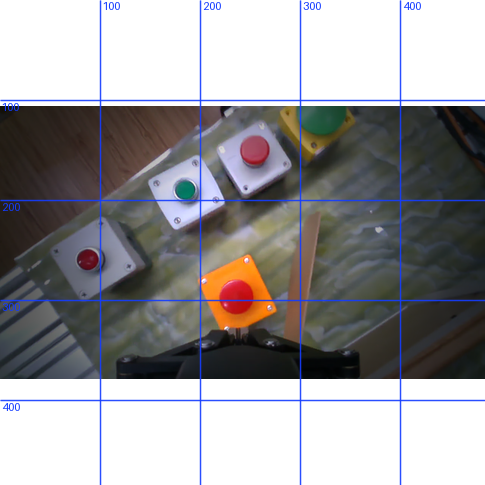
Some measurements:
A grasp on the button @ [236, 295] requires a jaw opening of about 4 centimeters.
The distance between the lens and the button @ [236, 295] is 39 centimeters.
